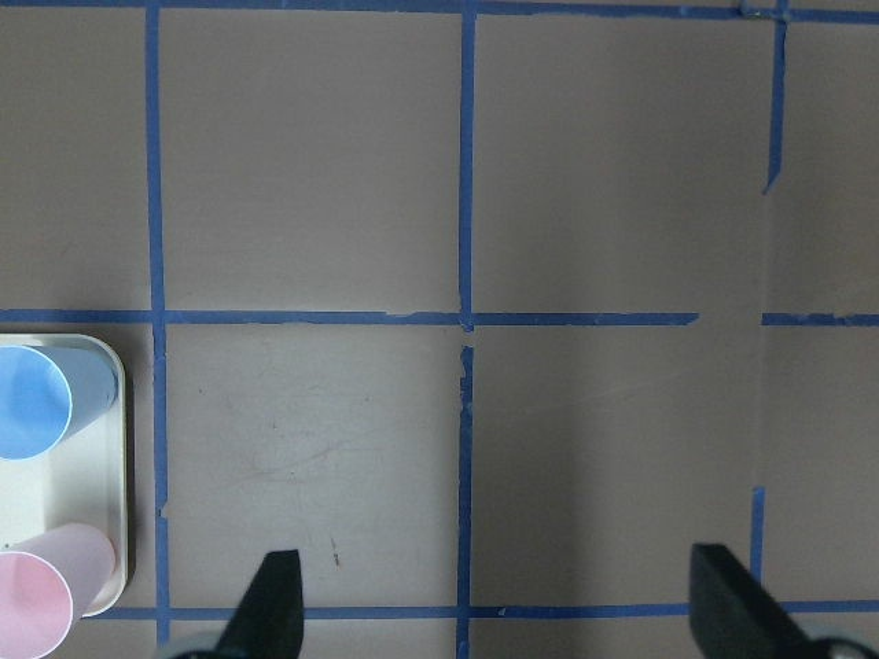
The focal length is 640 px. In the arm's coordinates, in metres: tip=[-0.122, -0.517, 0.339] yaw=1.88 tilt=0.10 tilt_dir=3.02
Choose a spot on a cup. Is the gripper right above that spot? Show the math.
Cup: at (44, 383)
Spot straight below the gripper: (445, 394)
Offset right in the image: about -0.303 m
Offset up in the image: about 0.018 m
Image right, in the arm's axes = (cos(yaw), sin(yaw)) = (cos(1.88), sin(1.88)) = (-0.304, 0.953)
Image up, in the arm's axes = (-sin(yaw), cos(yaw)) = (-0.953, -0.304)
Move = offset right * image right + offset up * image up = -0.303 * (-0.304, 0.953) + 0.018 * (-0.953, -0.304) = (0.075, -0.294) m
New position = tip + move = (-0.122, -0.517) + (0.075, -0.294) = (-0.047, -0.811) m
Distance to move = sqrt(0.075^2 + (-0.294)^2) = 0.303 m
Lined up (within 0.02 m)? 0.303 >= 0.02, so no
